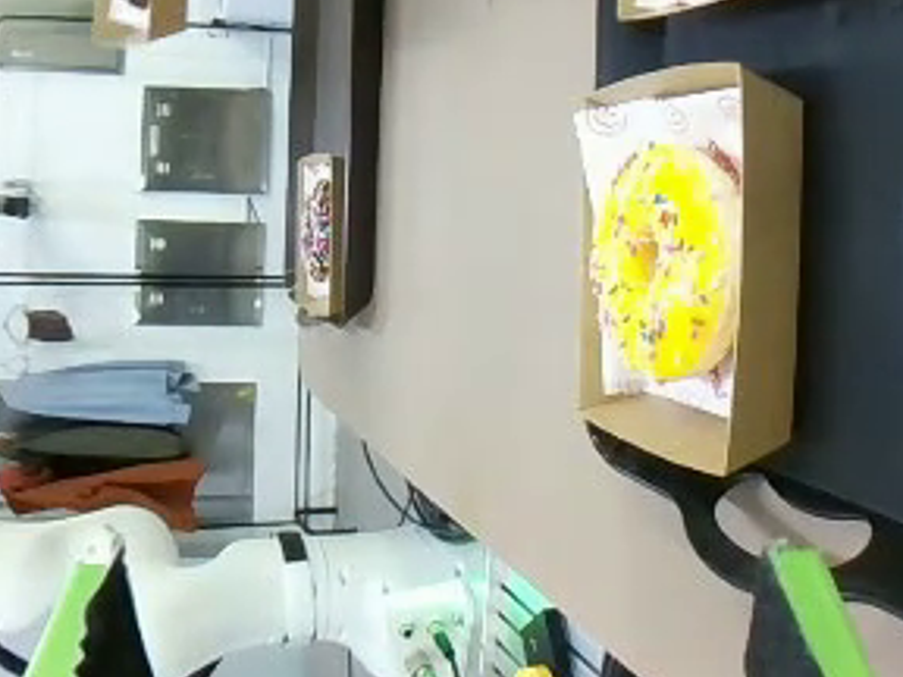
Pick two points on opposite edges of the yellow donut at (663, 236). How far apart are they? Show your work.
Physical size ≈ 8.7 cm
Edges: (664, 145), (664, 377)
Size in the image = 377 - 145 = 232 px
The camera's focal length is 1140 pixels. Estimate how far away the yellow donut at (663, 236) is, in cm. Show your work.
Distance = focal length * physical size / size in the image = 1140 * 8.7 / 232 = 42.8 cm
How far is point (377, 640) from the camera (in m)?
1.089
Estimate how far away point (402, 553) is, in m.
1.122
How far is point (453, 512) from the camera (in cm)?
76.0
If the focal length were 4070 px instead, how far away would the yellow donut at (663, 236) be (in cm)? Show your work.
Distance = focal length * physical size / size in the image = 4070 * 8.7 / 232 = 152.6 cm
